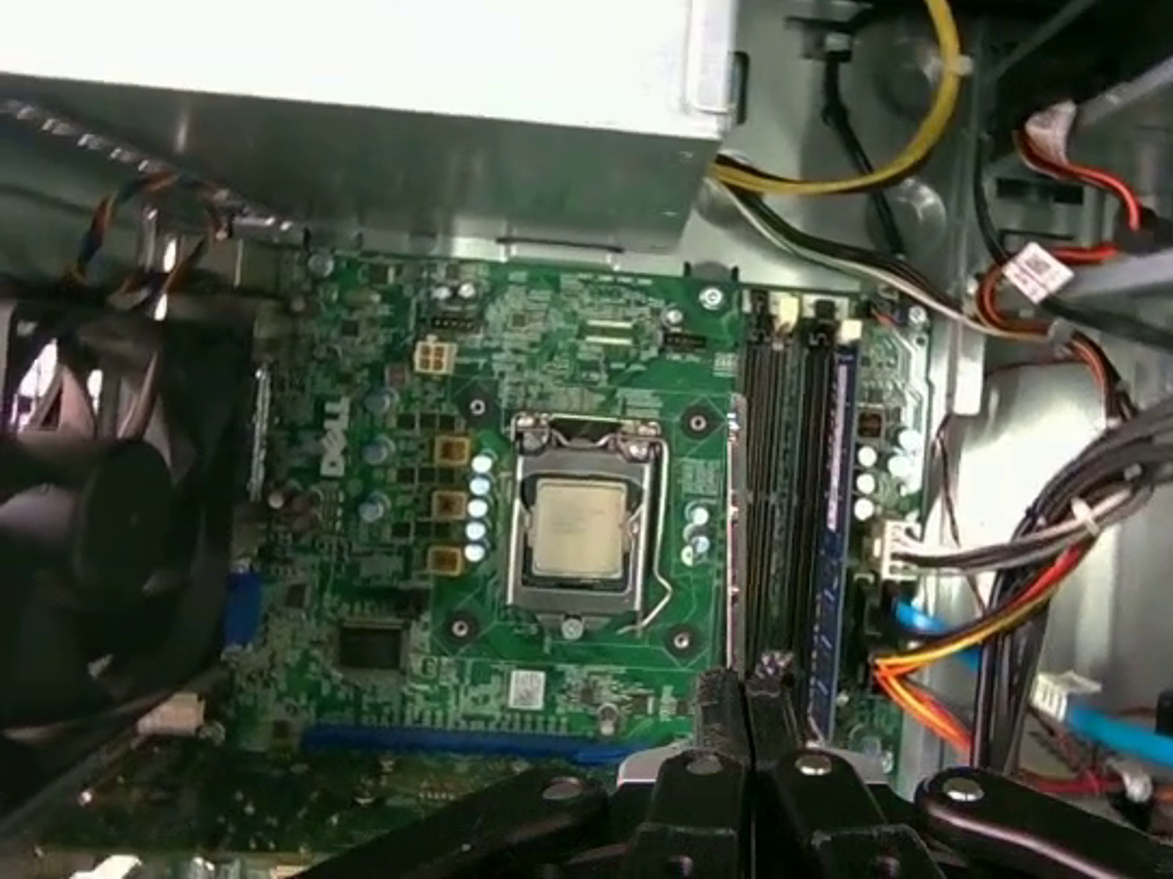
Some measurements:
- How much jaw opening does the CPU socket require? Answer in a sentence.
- A gripper closing on the CPU socket needs an opening of about 50 mm.
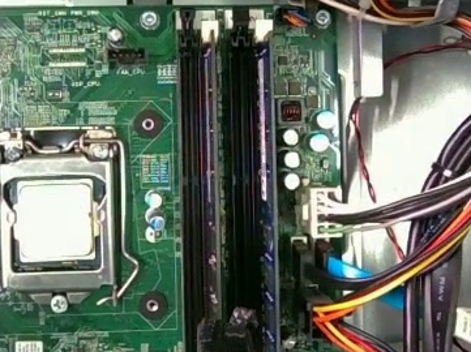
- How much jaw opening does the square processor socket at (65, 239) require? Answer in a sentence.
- A gripper closing on the square processor socket at (65, 239) needs an opening of about 31 mm.
